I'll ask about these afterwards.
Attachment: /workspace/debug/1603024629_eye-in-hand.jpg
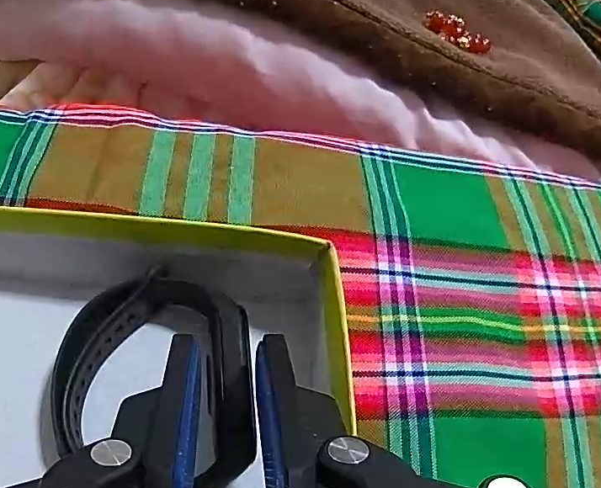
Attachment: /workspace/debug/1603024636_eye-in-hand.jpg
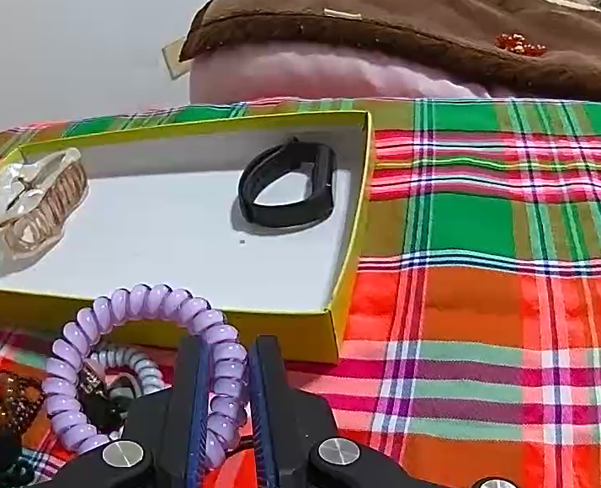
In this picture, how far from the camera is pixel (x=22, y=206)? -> 0.278 m
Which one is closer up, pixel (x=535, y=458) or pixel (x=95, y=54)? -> pixel (x=535, y=458)
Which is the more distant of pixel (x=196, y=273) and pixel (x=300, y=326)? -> pixel (x=196, y=273)
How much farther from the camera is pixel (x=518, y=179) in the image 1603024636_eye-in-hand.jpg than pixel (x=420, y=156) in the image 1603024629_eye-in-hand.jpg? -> 0.054 m
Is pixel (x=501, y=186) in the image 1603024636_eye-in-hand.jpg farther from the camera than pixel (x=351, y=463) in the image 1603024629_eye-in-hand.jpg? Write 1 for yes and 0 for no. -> 1
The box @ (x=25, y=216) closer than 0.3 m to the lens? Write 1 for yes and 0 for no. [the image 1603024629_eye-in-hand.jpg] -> 1
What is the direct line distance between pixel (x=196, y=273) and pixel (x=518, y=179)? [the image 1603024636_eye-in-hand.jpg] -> 0.187 m
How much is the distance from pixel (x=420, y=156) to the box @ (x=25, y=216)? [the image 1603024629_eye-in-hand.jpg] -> 0.161 m
